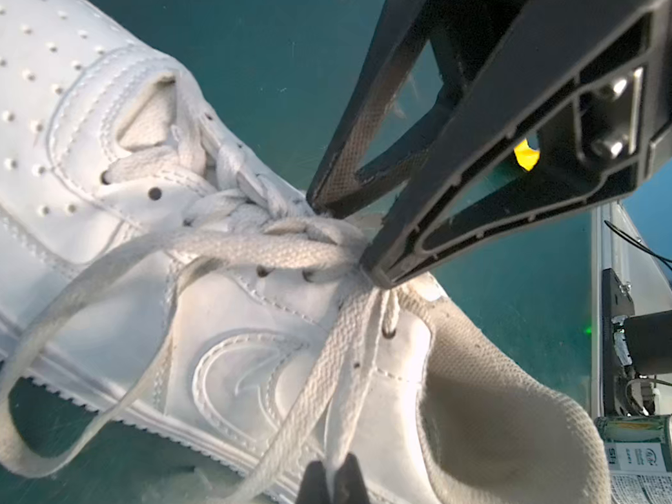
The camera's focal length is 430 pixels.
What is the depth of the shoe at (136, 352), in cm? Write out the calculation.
Real size ~ 12.3 cm
Edge pixels: (32, 475), (283, 181)
Size in the image = sqrt((283 - 32)**2 + (475 - 181)**2) = 387 px
Distance from the camera = focal length * real size / size in the image = 430 * 12.3 / 387 = 13.7 cm
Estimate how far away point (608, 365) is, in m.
0.459
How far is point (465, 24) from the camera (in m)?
0.127
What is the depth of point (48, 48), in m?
0.140
